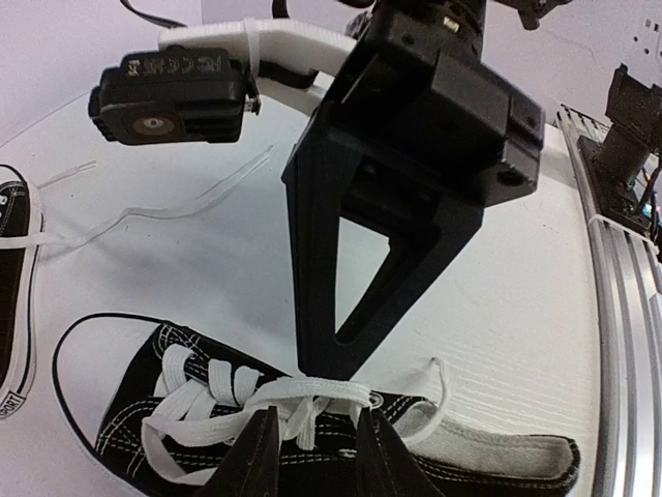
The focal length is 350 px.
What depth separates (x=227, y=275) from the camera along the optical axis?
22.9 cm

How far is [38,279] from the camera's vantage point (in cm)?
20.8

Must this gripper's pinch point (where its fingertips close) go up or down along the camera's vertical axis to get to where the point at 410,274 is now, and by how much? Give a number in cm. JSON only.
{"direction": "up", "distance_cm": 4.1}

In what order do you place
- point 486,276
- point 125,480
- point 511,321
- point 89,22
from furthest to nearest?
1. point 89,22
2. point 486,276
3. point 511,321
4. point 125,480

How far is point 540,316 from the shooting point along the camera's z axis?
22.0 cm

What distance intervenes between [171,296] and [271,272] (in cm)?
6.9

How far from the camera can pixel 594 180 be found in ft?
1.089

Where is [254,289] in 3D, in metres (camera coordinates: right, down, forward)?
(-0.043, 0.030, 0.223)

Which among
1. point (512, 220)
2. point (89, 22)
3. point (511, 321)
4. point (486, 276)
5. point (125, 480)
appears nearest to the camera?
point (125, 480)

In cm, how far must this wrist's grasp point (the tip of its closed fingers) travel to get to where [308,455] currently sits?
4.0

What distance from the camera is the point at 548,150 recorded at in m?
0.404

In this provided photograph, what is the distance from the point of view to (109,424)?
0.393 feet

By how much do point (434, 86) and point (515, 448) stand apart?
0.136 metres

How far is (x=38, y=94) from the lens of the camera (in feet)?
1.302

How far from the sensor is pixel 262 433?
0.081 meters

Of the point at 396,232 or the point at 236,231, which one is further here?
the point at 236,231

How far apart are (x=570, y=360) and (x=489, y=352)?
6.8cm

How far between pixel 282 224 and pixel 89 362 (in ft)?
0.554

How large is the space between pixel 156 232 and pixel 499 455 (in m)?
0.259

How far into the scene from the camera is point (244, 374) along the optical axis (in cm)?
13.1

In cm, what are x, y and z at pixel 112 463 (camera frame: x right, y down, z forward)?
(-9.2, 9.7, 11.4)

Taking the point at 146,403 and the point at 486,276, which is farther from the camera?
the point at 486,276

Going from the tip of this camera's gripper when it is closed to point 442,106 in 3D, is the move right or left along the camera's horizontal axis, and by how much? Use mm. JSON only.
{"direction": "right", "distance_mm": 32}

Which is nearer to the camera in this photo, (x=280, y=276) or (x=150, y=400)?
(x=150, y=400)

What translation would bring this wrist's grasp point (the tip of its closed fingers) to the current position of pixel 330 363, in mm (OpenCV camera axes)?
(2, -11, 19)

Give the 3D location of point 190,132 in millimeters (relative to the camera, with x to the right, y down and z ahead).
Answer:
(-51, -43, 125)
